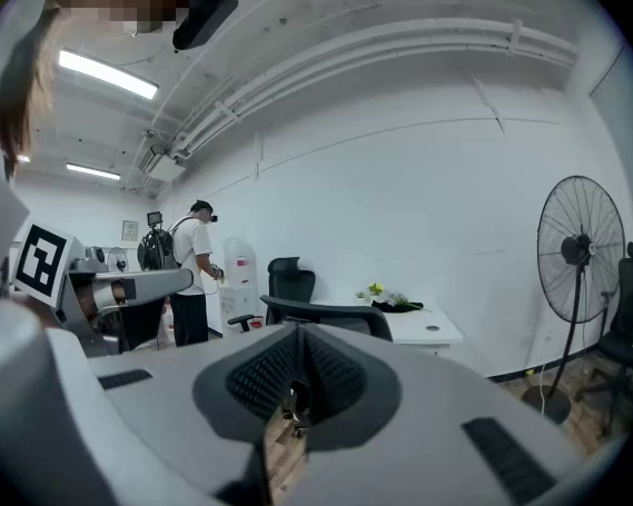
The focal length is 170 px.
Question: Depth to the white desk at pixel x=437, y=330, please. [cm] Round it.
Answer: 67cm

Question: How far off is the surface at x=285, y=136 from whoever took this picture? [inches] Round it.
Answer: 65in

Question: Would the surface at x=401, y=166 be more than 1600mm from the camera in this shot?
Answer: No

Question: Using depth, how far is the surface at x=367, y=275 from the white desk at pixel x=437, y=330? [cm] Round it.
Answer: 68cm

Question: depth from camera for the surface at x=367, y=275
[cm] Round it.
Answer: 129cm

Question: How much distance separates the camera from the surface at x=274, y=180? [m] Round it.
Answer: 1.69m

